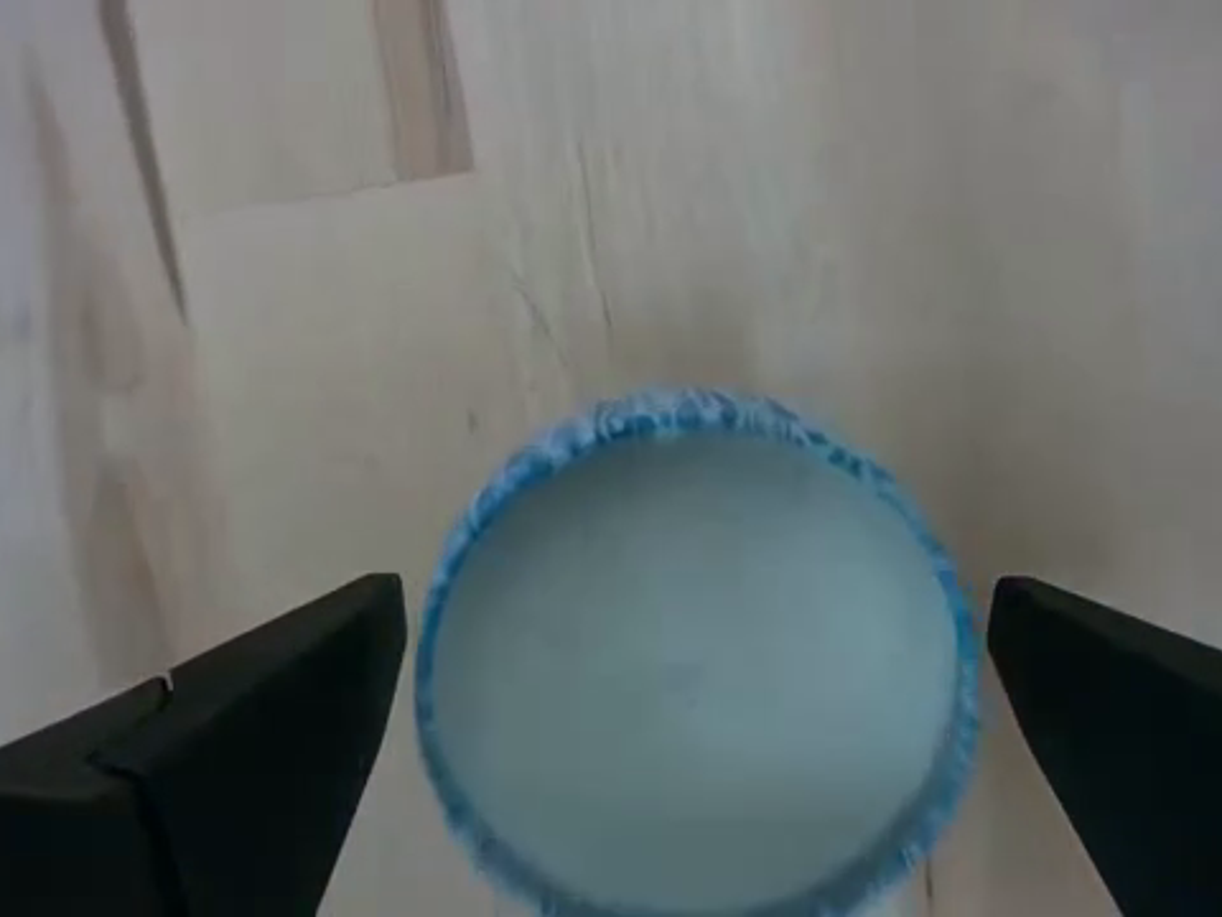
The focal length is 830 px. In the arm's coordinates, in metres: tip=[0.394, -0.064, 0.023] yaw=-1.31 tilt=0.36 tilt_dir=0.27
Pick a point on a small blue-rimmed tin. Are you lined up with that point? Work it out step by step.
Small blue-rimmed tin: at (889, 862)
Going straight down, the gripper lands at: (705, 608)
Gap right in the picture: about 0.014 m
Gap up in the picture: about -0.019 m
Picture right, in the arm's axes = (cos(yaw), sin(yaw)) = (cos(-1.31), sin(-1.31)) = (0.258, -0.966)
Picture up, in the arm's axes = (-sin(yaw), cos(yaw)) = (0.966, 0.258)
Move = gap right * picture right + gap up * picture up = 0.014 * (0.258, -0.966) + (-0.019) * (0.966, 0.258) = (-0.015, -0.018) m
Goal = tip + move = (0.394, -0.064) + (-0.015, -0.018) = (0.379, -0.082) m
Distance to move = sqrt((-0.015)^2 + (-0.018)^2) = 0.023 m
Lined up (within 0.02 m)? 0.023 >= 0.02, so no
